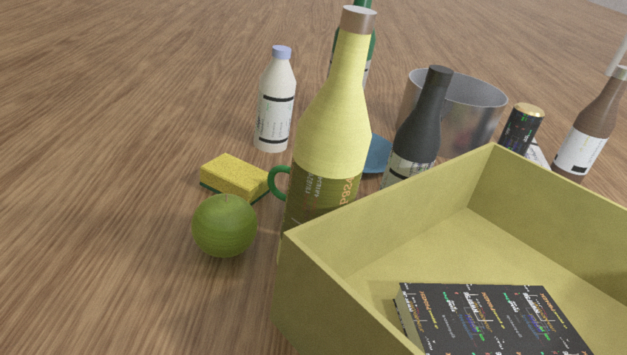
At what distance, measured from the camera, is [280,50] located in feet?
2.14

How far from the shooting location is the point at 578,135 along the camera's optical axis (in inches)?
29.25

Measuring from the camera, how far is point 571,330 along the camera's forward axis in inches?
18.06

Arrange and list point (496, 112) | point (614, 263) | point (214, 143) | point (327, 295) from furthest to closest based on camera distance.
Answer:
point (496, 112) > point (214, 143) > point (614, 263) > point (327, 295)

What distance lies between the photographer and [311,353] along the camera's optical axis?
1.306 ft

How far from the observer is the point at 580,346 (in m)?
0.44

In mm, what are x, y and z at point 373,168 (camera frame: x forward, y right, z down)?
(731, 105, -15)

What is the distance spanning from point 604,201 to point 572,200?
0.04 metres

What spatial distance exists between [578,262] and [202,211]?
0.51 m

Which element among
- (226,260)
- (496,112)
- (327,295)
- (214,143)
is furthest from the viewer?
(496,112)

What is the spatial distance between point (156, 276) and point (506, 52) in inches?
66.74

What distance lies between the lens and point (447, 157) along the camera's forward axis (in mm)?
825

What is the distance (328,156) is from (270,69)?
320 mm

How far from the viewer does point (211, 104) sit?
0.86 m

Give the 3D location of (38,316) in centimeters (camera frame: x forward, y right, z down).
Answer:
(40.4, -26.4, 13.3)

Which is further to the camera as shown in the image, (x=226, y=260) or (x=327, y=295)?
(x=226, y=260)

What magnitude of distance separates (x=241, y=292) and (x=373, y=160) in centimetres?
38.2

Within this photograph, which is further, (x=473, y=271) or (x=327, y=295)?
(x=473, y=271)

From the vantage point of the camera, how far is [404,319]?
460 millimetres

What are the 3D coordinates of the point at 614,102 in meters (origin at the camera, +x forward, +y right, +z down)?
(0.706, 0.506, -0.126)

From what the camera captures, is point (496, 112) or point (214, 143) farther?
point (496, 112)

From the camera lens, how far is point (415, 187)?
50.8 cm

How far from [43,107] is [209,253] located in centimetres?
48.3
